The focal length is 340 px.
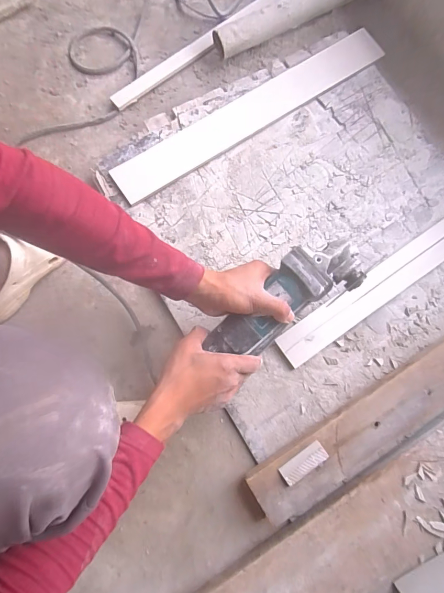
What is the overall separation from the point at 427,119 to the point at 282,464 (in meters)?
0.728

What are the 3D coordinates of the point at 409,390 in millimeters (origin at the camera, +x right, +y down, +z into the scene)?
(289, 146, 496)

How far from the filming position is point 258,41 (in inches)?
27.54

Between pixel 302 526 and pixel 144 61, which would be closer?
pixel 302 526

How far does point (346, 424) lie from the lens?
1.602 feet

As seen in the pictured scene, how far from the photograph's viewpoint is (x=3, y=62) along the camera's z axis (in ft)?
2.429

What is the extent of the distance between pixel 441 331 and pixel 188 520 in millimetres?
518

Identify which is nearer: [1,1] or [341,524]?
[341,524]

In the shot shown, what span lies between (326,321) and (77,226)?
403 millimetres

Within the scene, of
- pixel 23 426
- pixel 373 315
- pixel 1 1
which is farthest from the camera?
pixel 1 1

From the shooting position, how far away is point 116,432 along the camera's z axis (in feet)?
0.755

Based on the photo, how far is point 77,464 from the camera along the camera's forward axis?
0.638ft

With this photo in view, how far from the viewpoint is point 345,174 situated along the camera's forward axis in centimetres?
64.4

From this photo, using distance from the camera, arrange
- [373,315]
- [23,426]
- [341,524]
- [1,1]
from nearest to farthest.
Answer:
[23,426]
[341,524]
[373,315]
[1,1]

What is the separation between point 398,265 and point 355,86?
14.70 inches

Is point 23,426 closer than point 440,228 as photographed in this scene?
Yes

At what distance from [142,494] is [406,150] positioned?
2.522 feet

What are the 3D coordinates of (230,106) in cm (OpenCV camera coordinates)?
(2.0, -35.1, 66.4)

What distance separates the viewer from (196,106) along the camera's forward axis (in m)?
0.674

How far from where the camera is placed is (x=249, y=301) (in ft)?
1.346

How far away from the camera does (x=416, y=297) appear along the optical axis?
1.888 feet

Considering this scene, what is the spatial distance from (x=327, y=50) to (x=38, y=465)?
0.825 meters

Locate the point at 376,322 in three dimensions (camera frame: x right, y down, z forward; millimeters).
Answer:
(270, 48, 570)
